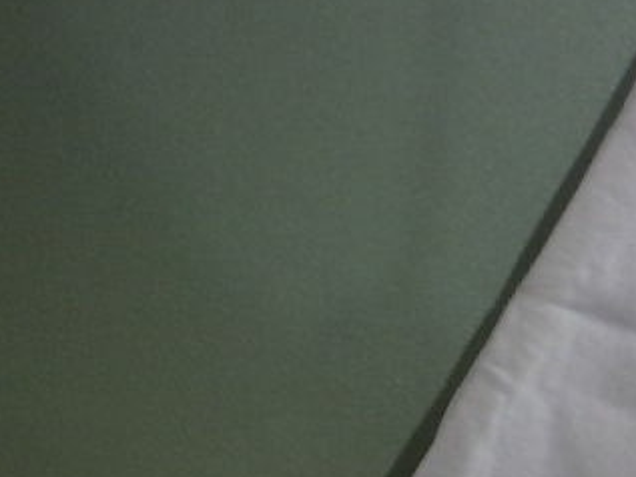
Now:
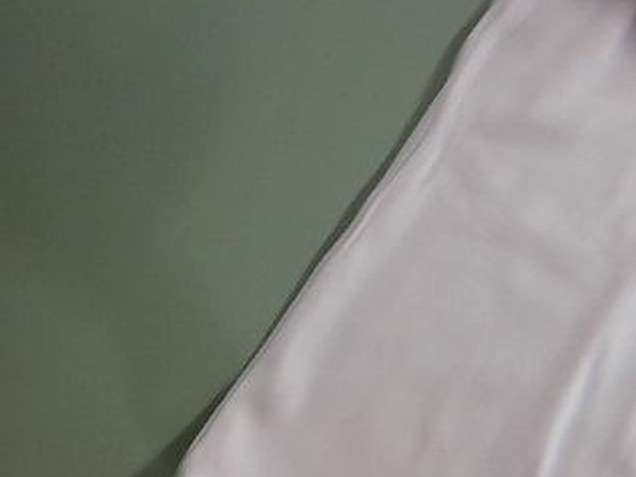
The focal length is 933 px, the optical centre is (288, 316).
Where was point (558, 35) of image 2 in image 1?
out of view
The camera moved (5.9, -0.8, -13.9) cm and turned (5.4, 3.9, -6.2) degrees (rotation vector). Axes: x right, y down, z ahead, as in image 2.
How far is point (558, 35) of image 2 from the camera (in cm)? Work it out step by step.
Same point in image 1: out of view, so can't triangulate
Depth by eye ≈ 33.8 cm
